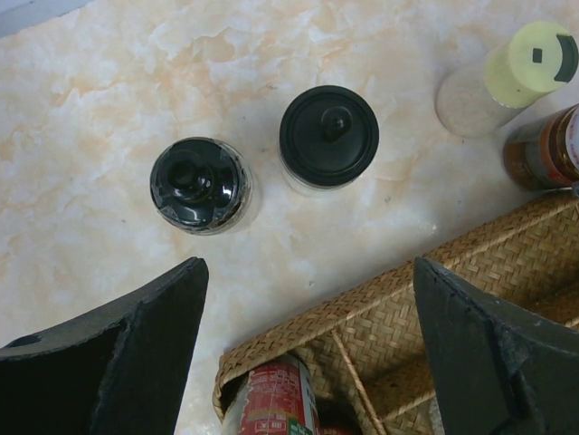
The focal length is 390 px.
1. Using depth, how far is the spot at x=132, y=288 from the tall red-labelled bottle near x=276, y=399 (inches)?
7.0 in
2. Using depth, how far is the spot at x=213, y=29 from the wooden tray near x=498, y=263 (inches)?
13.1 in
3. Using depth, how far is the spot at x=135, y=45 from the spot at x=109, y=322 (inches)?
12.9 in
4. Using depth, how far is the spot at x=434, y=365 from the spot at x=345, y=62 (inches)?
11.6 in
